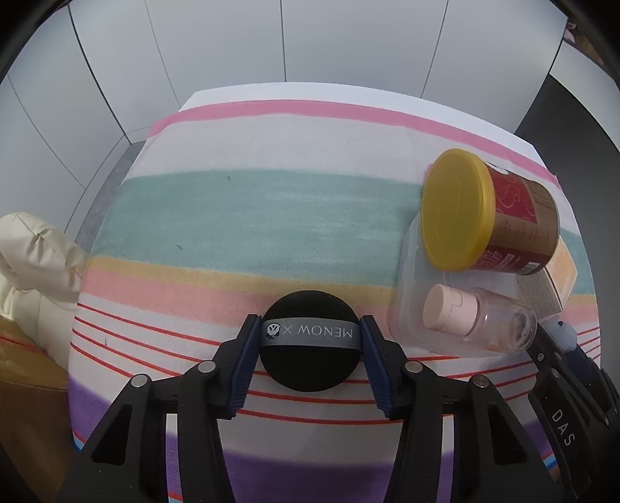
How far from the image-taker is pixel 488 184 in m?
0.065

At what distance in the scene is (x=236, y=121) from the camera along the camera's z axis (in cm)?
19.7

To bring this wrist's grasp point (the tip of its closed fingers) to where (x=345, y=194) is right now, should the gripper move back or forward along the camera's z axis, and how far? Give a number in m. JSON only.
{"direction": "forward", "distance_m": 0.029}

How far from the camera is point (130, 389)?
57mm

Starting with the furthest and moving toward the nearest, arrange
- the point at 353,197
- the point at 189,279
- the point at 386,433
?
the point at 353,197 → the point at 189,279 → the point at 386,433

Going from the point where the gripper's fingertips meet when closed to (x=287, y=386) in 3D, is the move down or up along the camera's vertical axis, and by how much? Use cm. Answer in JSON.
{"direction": "down", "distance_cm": 2.7}

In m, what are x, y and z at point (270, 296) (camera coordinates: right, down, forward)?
(-0.021, 0.019, 0.131)

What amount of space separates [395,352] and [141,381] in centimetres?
9.9

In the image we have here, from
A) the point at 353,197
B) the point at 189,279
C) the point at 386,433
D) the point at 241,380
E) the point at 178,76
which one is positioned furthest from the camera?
the point at 178,76

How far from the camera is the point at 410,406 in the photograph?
0.063 meters

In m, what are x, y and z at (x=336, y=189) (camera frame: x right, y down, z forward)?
(0.020, -0.051, 0.161)

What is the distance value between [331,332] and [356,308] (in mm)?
28

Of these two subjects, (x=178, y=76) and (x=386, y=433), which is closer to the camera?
(x=386, y=433)

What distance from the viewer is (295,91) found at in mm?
221

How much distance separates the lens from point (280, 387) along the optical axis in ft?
0.369

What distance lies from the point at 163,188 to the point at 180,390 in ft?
0.540

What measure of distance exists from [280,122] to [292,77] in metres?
0.648

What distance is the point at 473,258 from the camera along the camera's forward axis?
77mm

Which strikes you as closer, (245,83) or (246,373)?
(246,373)

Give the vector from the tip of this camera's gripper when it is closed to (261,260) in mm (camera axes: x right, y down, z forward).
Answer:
(-28, -36, 9)

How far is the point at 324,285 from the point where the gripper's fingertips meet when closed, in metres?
0.024

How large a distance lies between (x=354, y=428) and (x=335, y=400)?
0.020 meters

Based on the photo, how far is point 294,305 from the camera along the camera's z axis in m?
0.116

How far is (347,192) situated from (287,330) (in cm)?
10.3

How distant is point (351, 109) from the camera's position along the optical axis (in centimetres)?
20.6

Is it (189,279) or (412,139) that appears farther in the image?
(412,139)

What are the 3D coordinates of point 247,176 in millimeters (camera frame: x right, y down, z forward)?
(-46, -64, 166)
